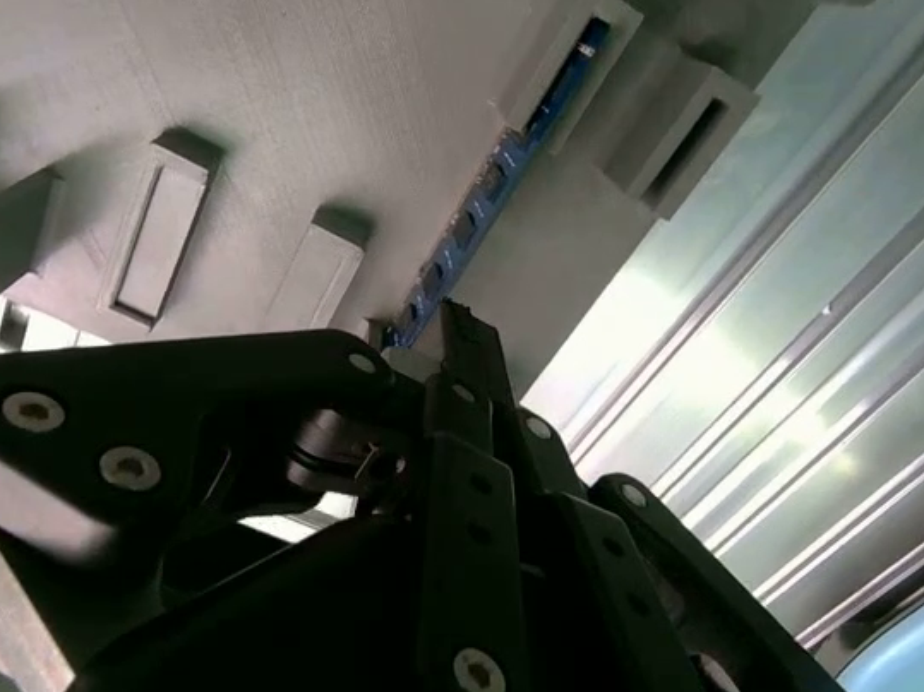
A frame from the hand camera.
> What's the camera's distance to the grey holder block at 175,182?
That's 18.5 centimeters.
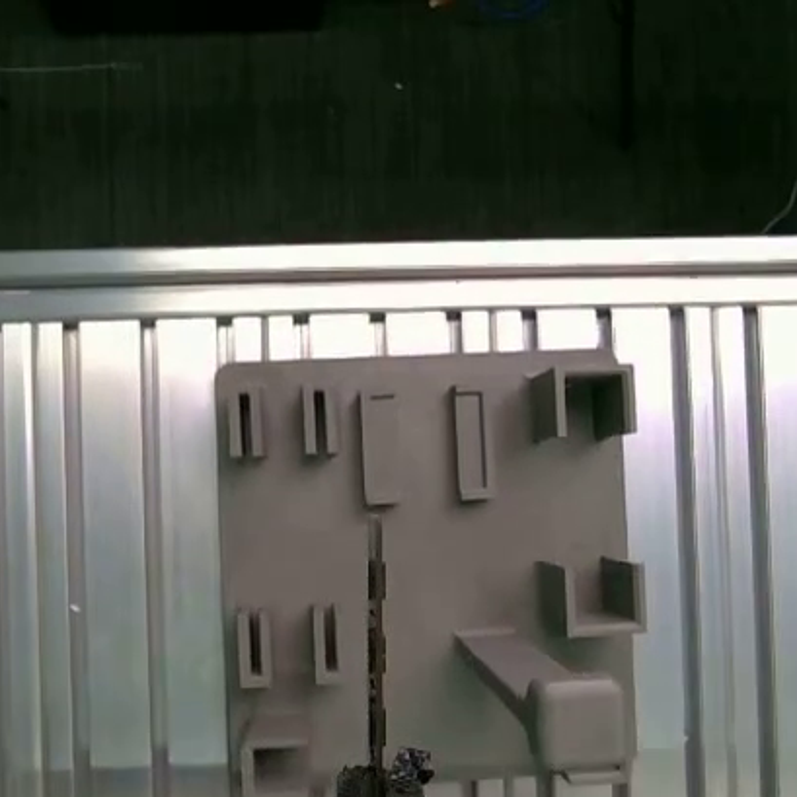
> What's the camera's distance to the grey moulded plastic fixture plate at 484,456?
That's 38.3 centimeters.
